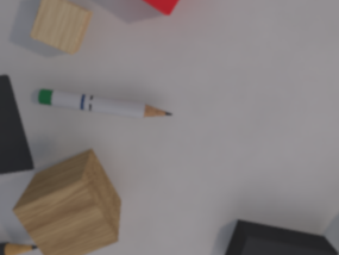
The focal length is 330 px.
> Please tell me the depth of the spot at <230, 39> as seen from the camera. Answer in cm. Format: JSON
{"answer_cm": 25.8}
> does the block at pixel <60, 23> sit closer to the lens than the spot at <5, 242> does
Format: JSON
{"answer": true}
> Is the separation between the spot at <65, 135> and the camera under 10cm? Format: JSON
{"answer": false}
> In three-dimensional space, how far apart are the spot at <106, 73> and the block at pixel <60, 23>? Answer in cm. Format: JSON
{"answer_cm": 5.6}
